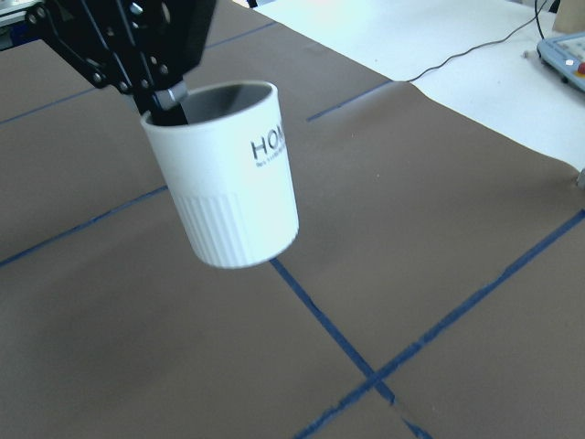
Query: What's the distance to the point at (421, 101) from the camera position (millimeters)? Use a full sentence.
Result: The point at (421, 101) appears at a camera distance of 722 mm.
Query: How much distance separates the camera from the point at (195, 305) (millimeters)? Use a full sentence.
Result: Along the camera's viewing axis, the point at (195, 305) is 478 mm out.
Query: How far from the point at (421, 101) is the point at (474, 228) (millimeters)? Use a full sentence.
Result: The distance of the point at (474, 228) from the point at (421, 101) is about 293 mm.
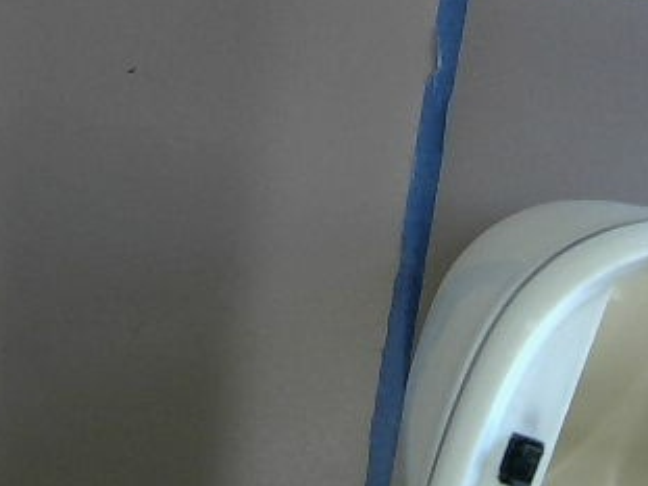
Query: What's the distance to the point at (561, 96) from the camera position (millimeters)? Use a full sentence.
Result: The point at (561, 96) appears at a camera distance of 341 mm.
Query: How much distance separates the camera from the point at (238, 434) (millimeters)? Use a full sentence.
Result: Along the camera's viewing axis, the point at (238, 434) is 360 mm out.
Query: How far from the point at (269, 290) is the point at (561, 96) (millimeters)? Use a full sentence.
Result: The distance of the point at (561, 96) from the point at (269, 290) is about 126 mm.
